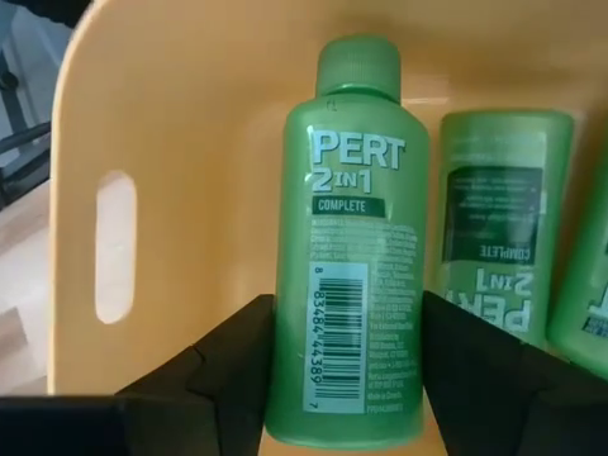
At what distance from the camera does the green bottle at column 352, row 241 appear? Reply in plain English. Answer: In this image, the depth of the green bottle at column 352, row 241 is roughly 0.08 m.
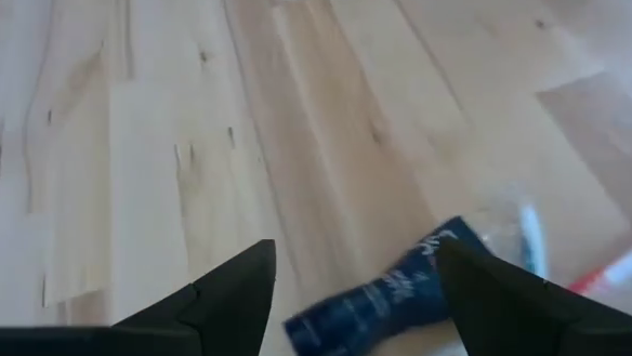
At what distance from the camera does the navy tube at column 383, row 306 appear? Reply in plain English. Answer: In this image, the depth of the navy tube at column 383, row 306 is roughly 0.14 m.
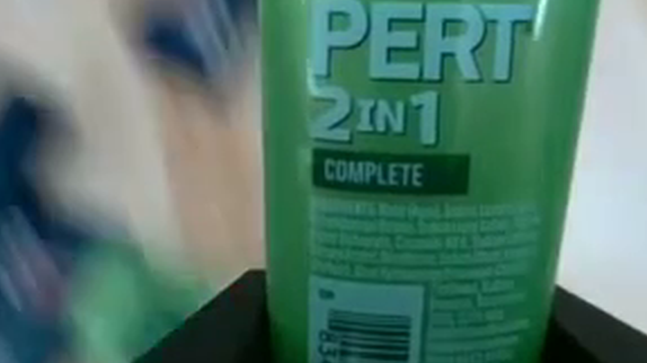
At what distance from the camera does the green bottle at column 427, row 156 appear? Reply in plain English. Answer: In this image, the depth of the green bottle at column 427, row 156 is roughly 0.08 m.
